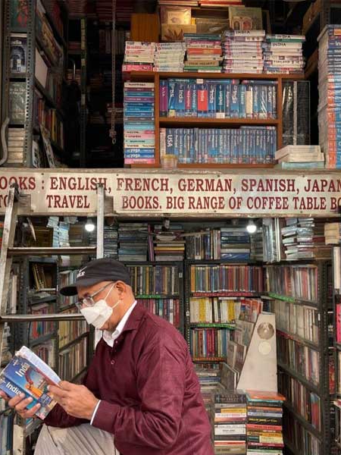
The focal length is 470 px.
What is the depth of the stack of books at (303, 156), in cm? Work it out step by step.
Opposite edges: (275, 156), (324, 156)
Real size: about 33.9 cm
Size in pixels = 324 - 275 = 49 px
Depth = focal length * real size / size in pixels = 470 * 33.9 / 49 = 325.2 cm
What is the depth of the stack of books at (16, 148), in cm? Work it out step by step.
Opposite edges: (16, 127), (15, 164)
Real size: about 25.2 cm
Size in pixels = sqrt((16 - 15)^2 + (164 - 127)^2) = 37 px
Depth = focal length * real size / size in pixels = 470 * 25.2 / 37 = 320.1 cm
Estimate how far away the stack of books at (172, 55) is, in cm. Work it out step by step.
Opposite edges: (154, 57), (185, 57)
Real size: about 24.7 cm
Size in pixels = 185 - 154 = 31 px
Depth = focal length * real size / size in pixels = 470 * 24.7 / 31 = 374.5 cm
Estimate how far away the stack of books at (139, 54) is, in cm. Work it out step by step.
Opposite edges: (123, 56), (155, 56)
Real size: about 25.2 cm
Size in pixels = 155 - 123 = 32 px
Depth = focal length * real size / size in pixels = 470 * 25.2 / 32 = 370.1 cm
